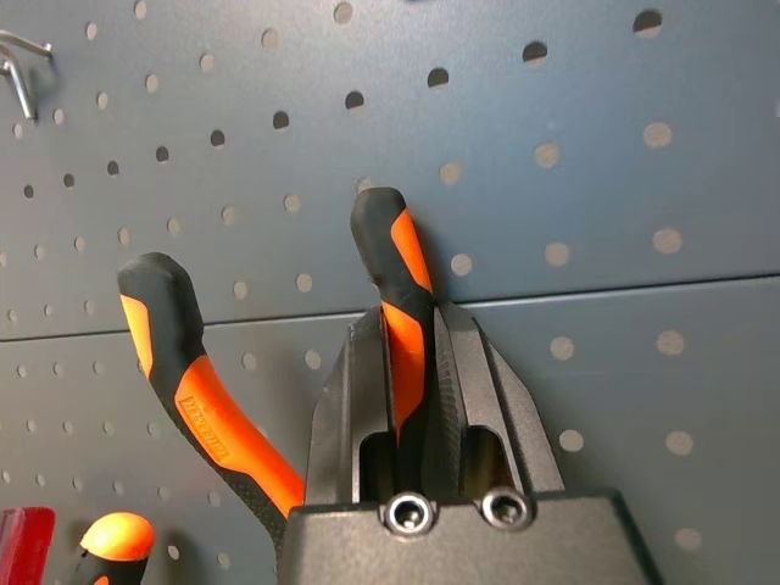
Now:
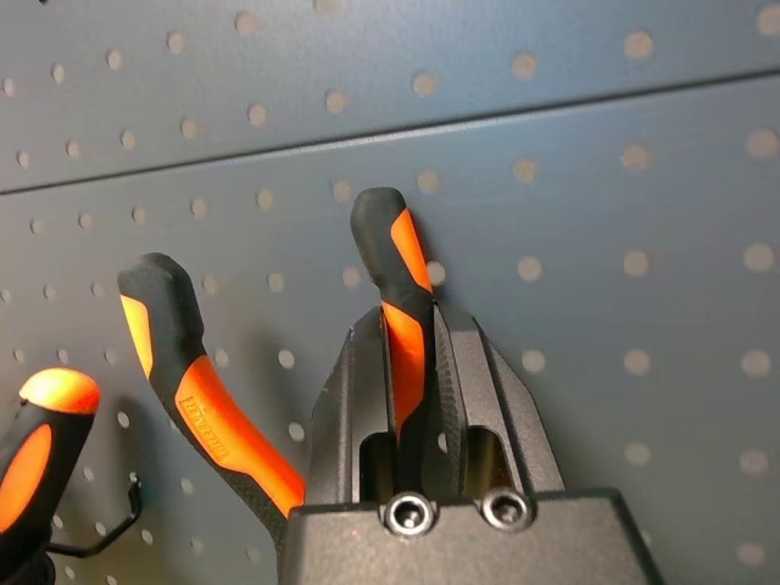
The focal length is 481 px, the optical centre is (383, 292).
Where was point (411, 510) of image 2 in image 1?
on the gripper
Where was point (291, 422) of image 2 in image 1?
hidden
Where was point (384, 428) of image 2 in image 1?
on the gripper
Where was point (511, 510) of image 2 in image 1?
on the gripper
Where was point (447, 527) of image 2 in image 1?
on the gripper
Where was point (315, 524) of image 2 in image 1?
on the gripper
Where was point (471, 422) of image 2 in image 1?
on the gripper
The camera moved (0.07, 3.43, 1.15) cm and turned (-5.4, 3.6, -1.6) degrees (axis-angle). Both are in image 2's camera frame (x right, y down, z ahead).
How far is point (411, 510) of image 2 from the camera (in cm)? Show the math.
Same point in image 1: it moves with the camera, so can't triangulate
Estimated depth: about 6.4 cm
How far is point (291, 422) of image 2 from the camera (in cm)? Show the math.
Same point in image 1: hidden, so can't triangulate
Estimated depth: about 15.3 cm
